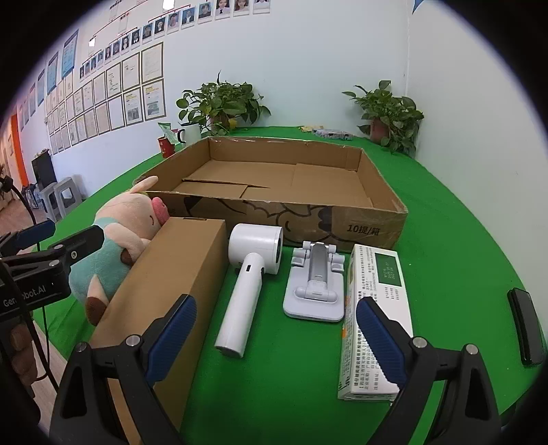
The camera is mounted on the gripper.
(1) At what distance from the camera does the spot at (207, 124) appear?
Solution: About 99.3 cm.
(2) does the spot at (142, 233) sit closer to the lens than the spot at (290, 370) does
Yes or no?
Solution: No.
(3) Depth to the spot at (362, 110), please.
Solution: About 101.8 cm.
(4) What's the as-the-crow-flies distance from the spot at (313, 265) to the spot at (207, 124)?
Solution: About 108.5 cm.
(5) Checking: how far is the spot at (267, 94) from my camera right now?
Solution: About 107.0 cm.
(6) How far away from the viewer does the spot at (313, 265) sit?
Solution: About 23.7 cm.
